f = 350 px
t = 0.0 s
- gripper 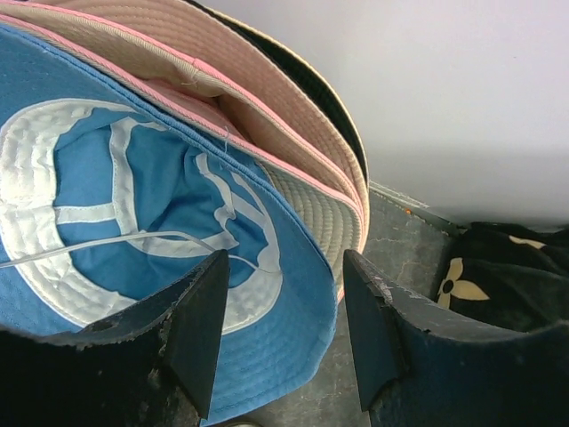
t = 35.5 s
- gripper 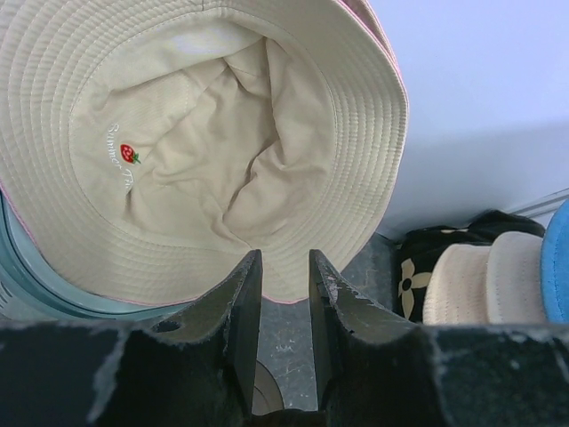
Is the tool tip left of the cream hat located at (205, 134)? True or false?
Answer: False.
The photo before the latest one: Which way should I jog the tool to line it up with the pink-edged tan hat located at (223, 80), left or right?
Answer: Left.
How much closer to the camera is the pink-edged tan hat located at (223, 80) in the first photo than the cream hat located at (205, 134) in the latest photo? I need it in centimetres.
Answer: 19.1 centimetres.
